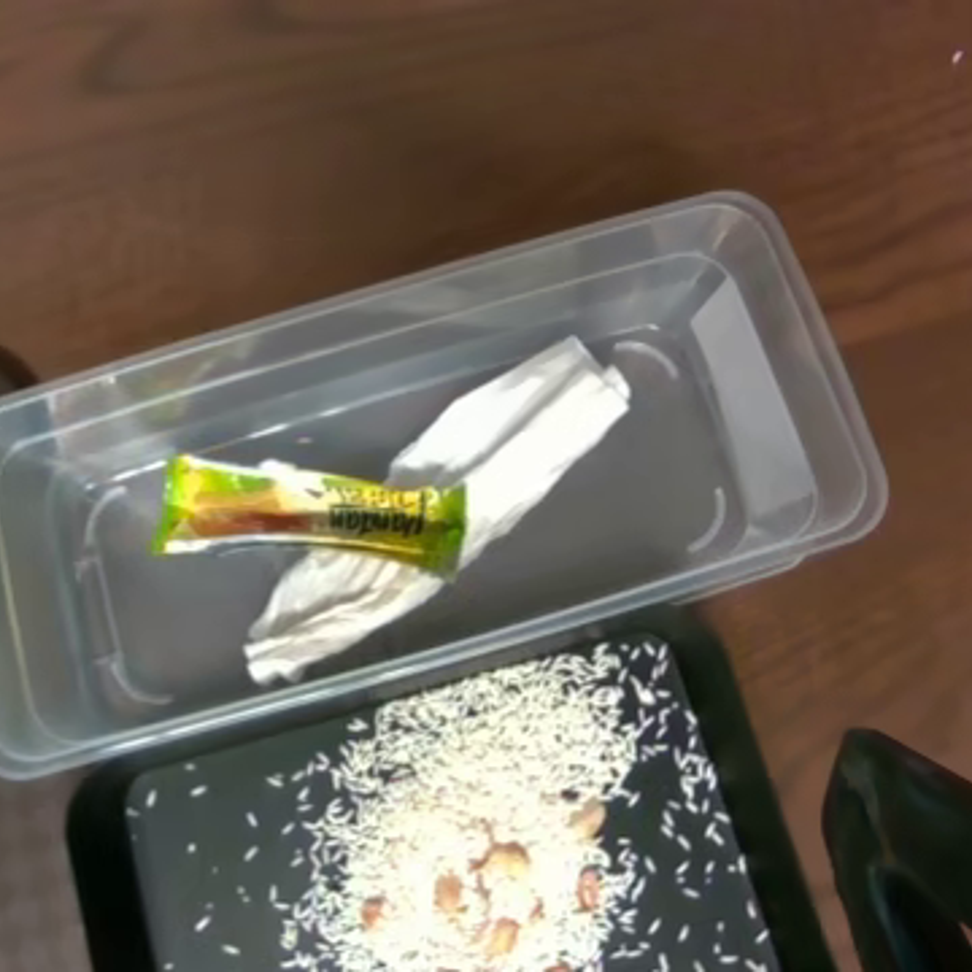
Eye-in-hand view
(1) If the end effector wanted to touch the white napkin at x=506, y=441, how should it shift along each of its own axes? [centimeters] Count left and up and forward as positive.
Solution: (-5.2, -7.0, 28.0)
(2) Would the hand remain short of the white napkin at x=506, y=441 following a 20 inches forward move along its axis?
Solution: No
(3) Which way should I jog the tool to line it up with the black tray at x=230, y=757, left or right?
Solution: left
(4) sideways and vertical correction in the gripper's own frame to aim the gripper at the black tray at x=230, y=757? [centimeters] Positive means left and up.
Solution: (6.7, -19.5)
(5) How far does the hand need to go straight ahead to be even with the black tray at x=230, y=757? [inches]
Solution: 8.8
